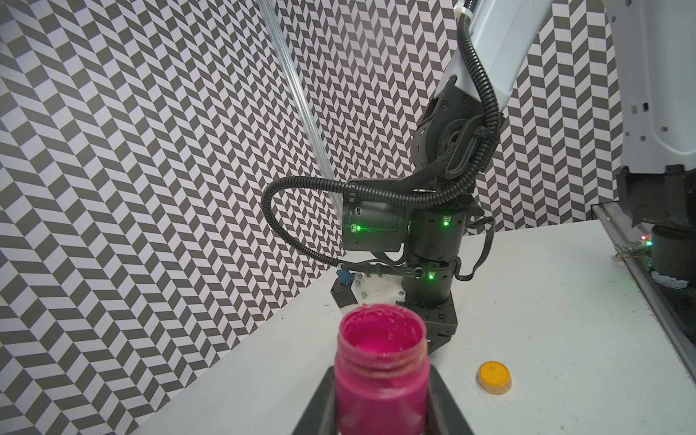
Q: In this picture, how far from the camera is the open pink paint jar seen at [381, 376]? Give it in inches.
A: 2.6 inches.
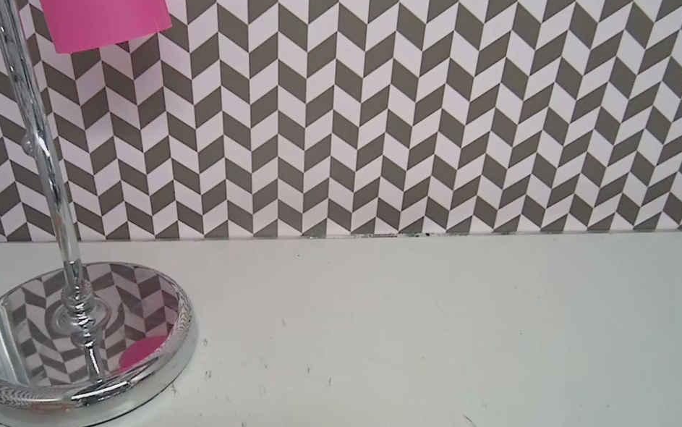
Q: In this picture, how far from the camera is the chrome stand seen at [79, 353]? Give it in inches.
A: 11.0 inches.
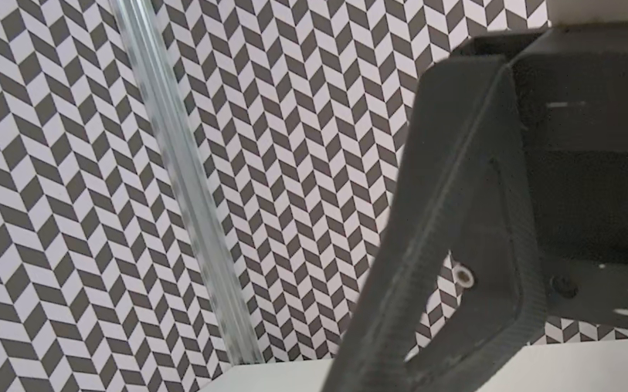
Q: In this picture, how far from the camera is the spot at pixel [191, 231]? Give it in inches.
A: 32.1 inches.
